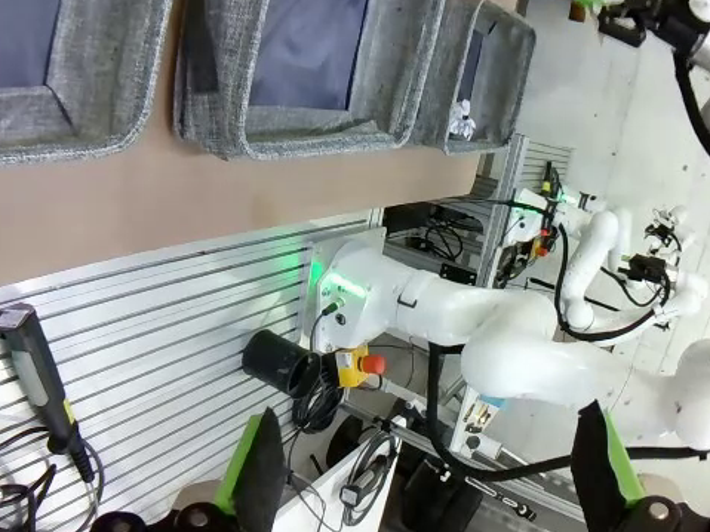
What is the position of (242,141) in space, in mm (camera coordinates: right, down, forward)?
(-83, -91, 381)

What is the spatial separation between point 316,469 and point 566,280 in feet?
3.678

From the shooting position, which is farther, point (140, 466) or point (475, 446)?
point (475, 446)

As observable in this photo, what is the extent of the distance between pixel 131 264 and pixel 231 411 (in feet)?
1.176

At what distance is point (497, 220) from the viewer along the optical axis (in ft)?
6.080

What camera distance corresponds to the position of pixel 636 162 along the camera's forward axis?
3043 millimetres

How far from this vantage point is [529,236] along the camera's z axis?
1.983 meters

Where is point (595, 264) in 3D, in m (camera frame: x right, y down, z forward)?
(0.839, -0.009, 1.752)

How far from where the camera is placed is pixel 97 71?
0.322m

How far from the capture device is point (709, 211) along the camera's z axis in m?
2.830

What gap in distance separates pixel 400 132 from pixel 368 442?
73.4 cm

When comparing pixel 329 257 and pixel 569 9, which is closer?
pixel 329 257

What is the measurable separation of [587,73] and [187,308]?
3.243 meters

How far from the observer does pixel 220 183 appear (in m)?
0.487

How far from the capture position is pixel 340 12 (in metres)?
0.528

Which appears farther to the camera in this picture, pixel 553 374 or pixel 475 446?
pixel 475 446

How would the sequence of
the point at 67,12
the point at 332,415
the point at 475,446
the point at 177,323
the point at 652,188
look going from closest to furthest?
the point at 67,12
the point at 177,323
the point at 332,415
the point at 475,446
the point at 652,188

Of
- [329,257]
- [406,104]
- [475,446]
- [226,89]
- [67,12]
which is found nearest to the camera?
[67,12]

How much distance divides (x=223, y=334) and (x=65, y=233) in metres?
0.437

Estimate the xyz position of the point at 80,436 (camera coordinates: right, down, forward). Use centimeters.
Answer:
(-34.8, 20.9, 59.2)

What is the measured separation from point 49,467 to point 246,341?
0.374 m

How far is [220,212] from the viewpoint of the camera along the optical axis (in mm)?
499

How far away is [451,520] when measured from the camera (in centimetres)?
267.9
